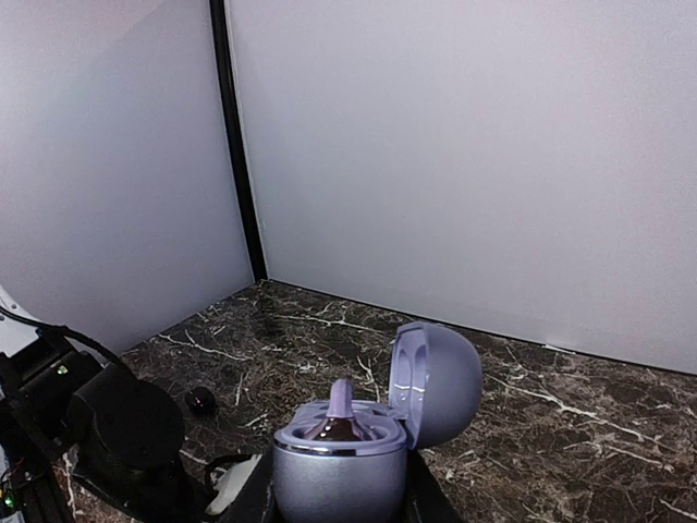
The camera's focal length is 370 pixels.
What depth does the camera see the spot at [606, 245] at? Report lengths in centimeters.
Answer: 50.3
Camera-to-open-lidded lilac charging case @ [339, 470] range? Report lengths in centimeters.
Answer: 6.2
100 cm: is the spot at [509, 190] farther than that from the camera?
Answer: no
